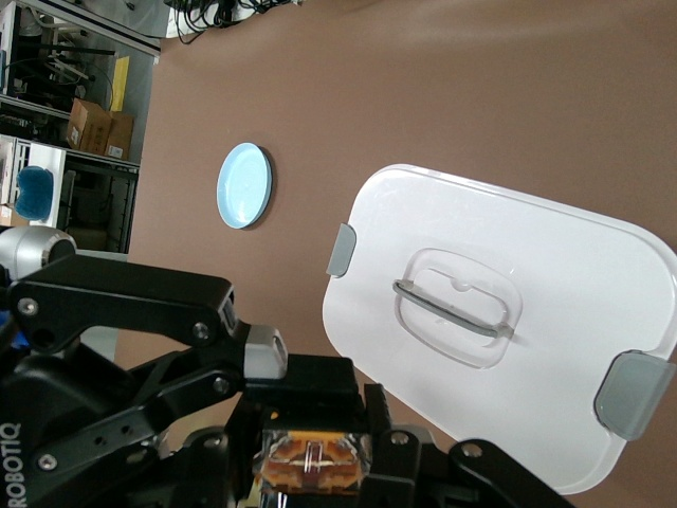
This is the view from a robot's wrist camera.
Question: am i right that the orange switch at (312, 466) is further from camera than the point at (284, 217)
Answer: no

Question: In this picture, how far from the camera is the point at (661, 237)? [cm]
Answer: 41.9 cm

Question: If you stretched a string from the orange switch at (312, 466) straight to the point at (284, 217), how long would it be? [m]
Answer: 0.718 m

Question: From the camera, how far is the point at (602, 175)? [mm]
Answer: 456 mm

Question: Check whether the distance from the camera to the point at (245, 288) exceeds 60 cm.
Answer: yes

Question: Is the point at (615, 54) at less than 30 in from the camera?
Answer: yes

